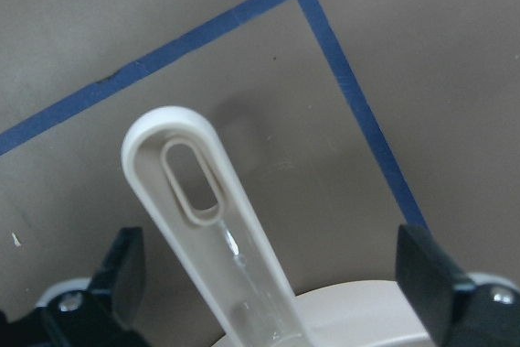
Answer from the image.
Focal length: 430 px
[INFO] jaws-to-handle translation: Left: 1 cm, down: 9 cm, forward: 7 cm
